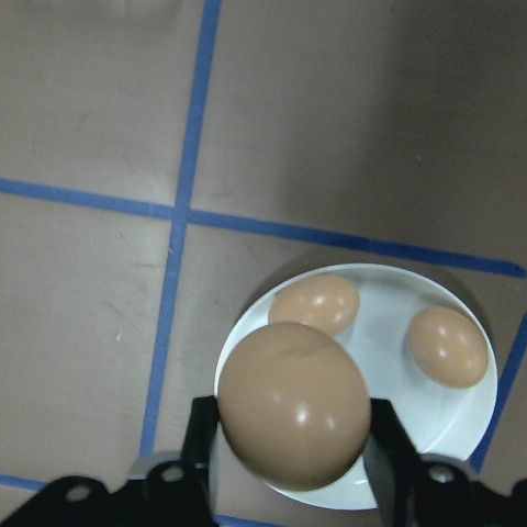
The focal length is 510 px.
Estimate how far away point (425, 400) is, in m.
0.349
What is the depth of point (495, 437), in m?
0.359
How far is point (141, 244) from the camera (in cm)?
33.7
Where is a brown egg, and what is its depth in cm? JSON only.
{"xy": [293, 394], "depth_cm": 12.8}
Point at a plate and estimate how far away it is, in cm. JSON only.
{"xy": [444, 419], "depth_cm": 35.1}
